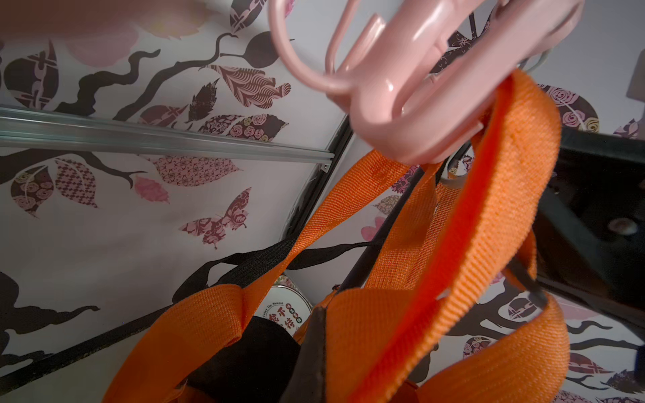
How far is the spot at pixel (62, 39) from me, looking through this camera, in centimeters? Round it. about 23 cm
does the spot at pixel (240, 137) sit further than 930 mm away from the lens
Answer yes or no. no
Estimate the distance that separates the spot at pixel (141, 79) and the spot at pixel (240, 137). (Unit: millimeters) about 181 mm
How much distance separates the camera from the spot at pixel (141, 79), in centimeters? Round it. about 29 cm
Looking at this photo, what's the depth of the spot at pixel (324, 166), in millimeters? about 717 mm
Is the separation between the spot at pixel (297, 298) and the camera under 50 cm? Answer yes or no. no
